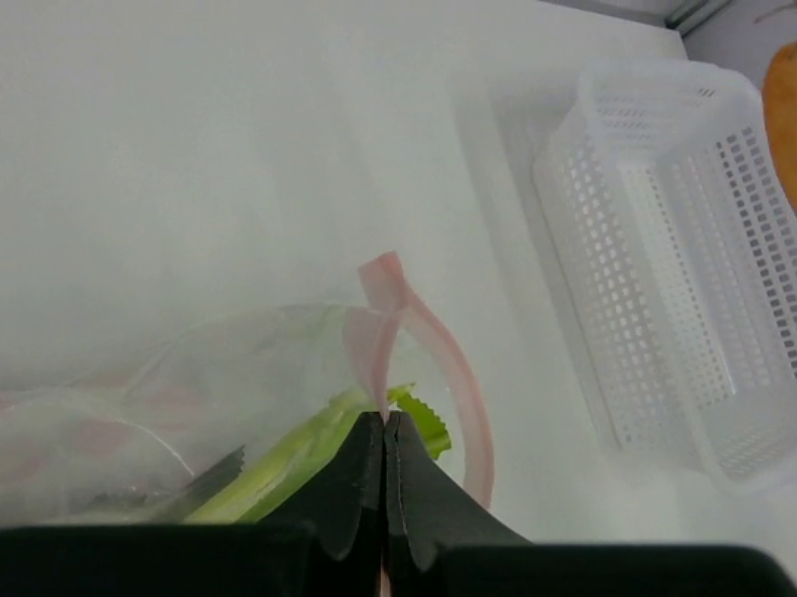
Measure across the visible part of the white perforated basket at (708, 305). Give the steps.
True span ≈ 34.3 cm
Edge pixels: (644, 66), (749, 490)
Span in the image = √((749 - 644)² + (490 - 66)²) = 437 px
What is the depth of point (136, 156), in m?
0.36
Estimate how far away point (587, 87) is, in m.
0.43
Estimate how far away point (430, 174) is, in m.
0.47
